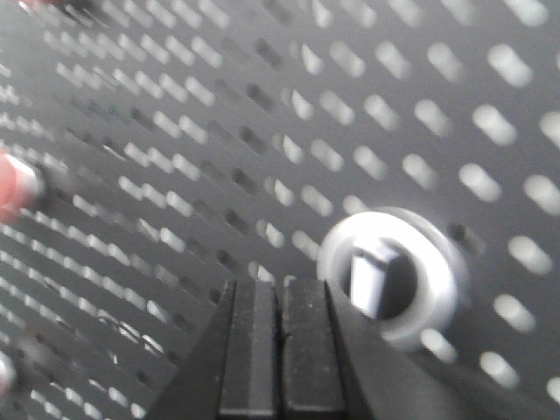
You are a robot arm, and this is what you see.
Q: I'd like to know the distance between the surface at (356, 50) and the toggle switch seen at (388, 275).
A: 3.1 in
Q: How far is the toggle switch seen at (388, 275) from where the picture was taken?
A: 4.8 in
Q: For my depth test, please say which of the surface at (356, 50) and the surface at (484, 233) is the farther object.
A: the surface at (356, 50)
